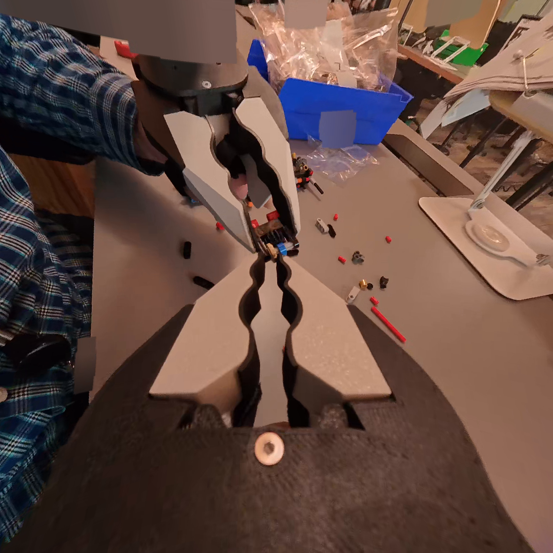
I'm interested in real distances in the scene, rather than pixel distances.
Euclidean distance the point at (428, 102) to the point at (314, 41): 3.72 metres.
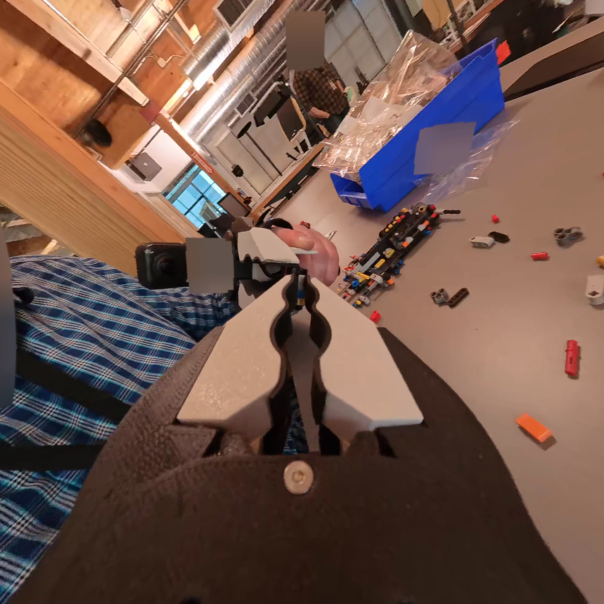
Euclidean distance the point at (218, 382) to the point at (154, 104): 5.61 metres.
